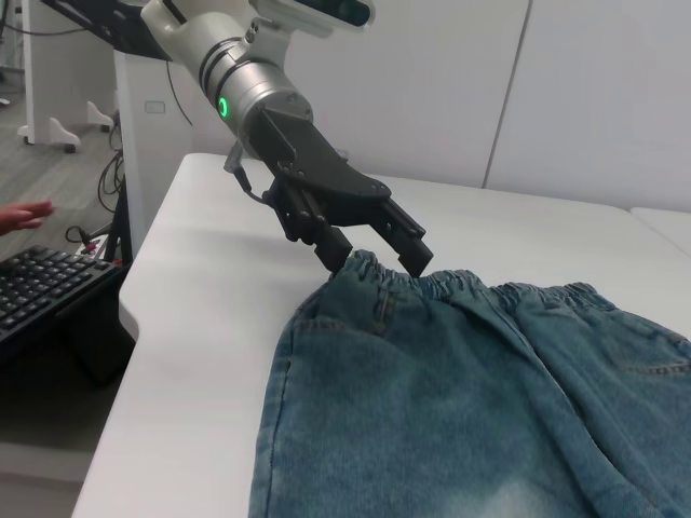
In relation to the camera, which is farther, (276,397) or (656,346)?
(656,346)

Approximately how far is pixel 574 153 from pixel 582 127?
35 mm

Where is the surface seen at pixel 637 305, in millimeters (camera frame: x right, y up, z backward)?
(260, -42, -602)

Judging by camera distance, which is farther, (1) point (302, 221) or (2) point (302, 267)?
(2) point (302, 267)

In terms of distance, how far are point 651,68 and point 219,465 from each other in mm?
751

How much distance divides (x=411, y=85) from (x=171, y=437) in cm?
59.0

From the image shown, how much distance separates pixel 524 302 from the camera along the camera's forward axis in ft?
1.787

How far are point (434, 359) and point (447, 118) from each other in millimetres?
461

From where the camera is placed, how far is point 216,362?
1.372 ft

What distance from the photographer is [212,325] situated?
0.458 m

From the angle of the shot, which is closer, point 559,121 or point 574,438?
point 574,438

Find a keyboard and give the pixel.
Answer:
(43, 285)

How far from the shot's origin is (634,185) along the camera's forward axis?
2.967 ft

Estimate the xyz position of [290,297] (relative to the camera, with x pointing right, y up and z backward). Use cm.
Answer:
(-4.9, -2.9, -51.4)

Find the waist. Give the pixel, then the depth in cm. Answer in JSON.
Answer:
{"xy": [509, 292], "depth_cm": 55.6}

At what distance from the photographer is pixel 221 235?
1.981ft

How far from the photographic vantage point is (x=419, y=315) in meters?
0.513

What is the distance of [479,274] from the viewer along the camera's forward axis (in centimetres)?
61.3

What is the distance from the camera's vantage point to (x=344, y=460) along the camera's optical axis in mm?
348
